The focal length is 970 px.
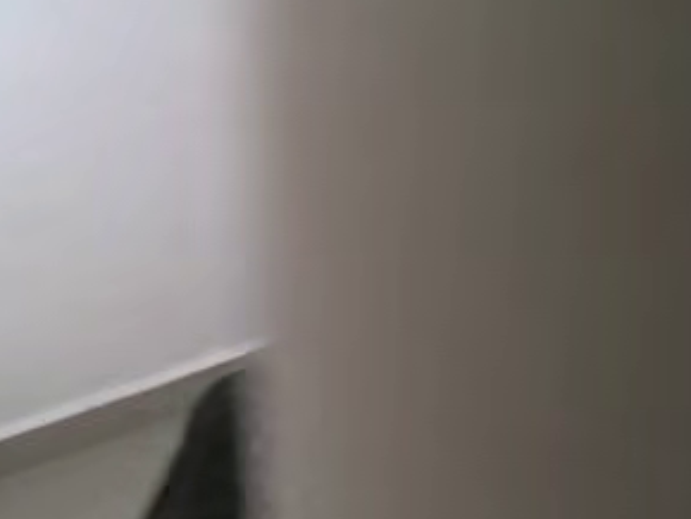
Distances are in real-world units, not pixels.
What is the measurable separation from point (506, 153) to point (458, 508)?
20 millimetres

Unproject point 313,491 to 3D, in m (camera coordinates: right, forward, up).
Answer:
(-0.002, 0.061, -0.015)

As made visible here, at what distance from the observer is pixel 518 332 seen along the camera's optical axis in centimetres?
5.2

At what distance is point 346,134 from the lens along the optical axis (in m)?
0.06

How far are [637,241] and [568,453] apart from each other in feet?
0.04

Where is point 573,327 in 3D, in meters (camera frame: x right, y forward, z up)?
(0.012, 0.050, -0.004)

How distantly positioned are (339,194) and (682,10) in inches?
0.81

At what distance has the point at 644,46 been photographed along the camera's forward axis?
0.05 metres

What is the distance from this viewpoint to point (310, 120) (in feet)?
0.18

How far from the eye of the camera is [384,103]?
0.174 feet

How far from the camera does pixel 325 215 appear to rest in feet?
0.19

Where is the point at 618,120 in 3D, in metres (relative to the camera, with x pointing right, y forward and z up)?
(0.014, 0.048, 0.007)

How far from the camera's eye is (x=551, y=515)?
0.174ft

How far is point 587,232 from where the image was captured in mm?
49

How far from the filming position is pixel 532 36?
0.05 metres
